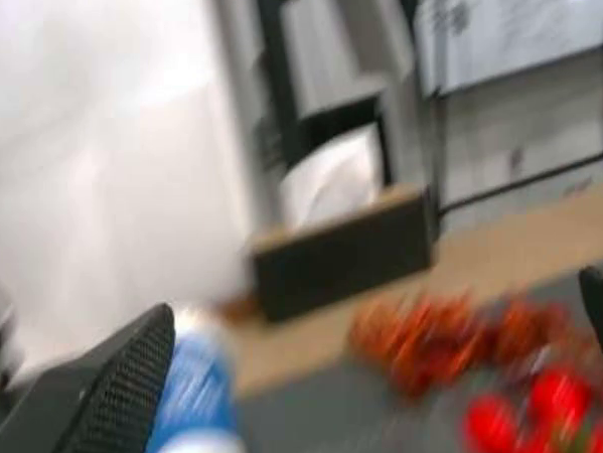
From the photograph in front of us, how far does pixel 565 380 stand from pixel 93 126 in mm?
578

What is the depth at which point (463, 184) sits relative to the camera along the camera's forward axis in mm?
2847

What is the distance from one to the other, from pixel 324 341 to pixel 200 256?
0.210 metres

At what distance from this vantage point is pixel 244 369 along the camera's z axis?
51.2 centimetres

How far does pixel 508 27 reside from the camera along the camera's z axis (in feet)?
8.385

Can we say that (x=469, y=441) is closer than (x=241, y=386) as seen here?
Yes

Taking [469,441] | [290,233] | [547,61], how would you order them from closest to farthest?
[469,441] < [290,233] < [547,61]

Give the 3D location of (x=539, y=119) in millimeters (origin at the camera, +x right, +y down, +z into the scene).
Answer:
(1395, -471, 2825)

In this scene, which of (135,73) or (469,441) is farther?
(135,73)

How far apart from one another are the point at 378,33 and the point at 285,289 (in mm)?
828

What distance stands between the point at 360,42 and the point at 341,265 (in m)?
0.944

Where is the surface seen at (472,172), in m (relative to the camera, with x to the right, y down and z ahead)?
(1.004, -0.234, 2.841)

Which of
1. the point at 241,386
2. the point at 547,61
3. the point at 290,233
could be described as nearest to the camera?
the point at 241,386

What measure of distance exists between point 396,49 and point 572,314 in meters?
0.856

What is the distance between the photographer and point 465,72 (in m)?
2.568

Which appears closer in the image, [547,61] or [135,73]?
[135,73]

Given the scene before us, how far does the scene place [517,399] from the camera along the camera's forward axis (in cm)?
31.6

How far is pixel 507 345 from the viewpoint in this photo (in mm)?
367

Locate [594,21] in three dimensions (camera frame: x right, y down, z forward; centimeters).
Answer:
(159.3, -83.6, 261.0)

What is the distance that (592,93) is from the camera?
283.2 centimetres

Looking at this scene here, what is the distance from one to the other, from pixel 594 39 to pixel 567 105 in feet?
1.008

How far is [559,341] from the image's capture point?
13.40 inches

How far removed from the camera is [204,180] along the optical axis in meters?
0.633
